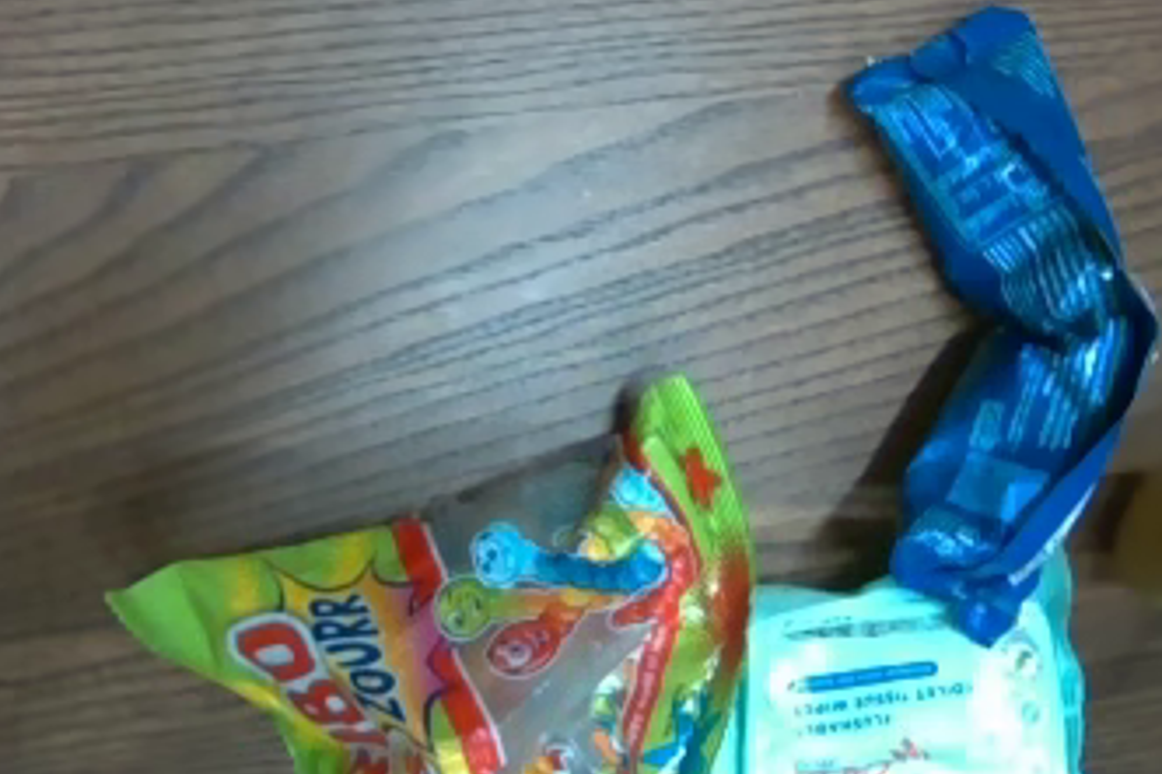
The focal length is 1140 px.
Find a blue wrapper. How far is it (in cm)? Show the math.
Pixel: (967, 106)
Opposite edges: (984, 13), (1038, 581)
Apparent size = √((1038 - 984)² + (581 - 13)²) = 571 px
Physical size ≈ 16.6 cm
Distance from the camera = focal length · physical size / apparent size = 1140 · 16.6 / 571 = 33.1 cm
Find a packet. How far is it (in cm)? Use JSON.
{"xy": [897, 719], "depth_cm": 33.1}
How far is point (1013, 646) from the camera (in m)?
0.342
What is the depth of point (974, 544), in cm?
32.8
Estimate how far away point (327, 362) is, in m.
0.319
